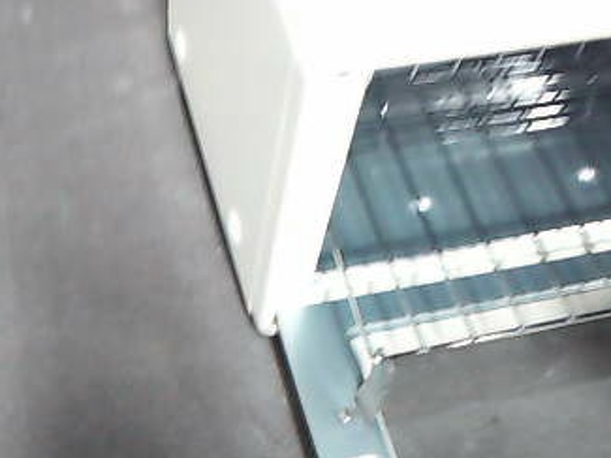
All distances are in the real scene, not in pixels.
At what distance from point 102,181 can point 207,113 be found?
84 mm

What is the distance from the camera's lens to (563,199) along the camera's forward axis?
0.49 metres

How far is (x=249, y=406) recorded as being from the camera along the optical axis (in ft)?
1.35

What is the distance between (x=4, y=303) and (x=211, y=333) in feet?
0.35

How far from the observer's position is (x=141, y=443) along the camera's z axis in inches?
15.45

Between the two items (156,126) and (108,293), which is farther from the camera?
(156,126)

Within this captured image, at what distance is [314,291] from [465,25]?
158 mm

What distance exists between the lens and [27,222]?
457mm

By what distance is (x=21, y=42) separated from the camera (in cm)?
53.7

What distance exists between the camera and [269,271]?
374mm

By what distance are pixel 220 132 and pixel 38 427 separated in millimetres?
165

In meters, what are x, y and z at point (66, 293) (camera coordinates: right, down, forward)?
(-0.124, 0.034, 0.435)

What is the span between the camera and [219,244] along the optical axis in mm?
465

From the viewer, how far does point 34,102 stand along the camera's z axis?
0.51 m

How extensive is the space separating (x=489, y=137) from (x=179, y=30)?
189mm

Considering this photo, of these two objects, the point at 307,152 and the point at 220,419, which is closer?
the point at 307,152

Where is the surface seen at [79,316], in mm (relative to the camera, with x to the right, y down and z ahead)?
(-115, 45, 427)

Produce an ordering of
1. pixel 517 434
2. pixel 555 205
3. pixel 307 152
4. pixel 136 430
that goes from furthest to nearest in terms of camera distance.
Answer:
pixel 555 205
pixel 517 434
pixel 136 430
pixel 307 152

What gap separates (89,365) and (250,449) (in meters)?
0.09

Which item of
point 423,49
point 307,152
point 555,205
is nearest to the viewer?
point 423,49

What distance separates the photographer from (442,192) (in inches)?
19.18

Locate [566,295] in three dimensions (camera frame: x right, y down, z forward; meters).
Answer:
(0.134, 0.035, 0.450)

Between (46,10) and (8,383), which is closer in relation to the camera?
(8,383)
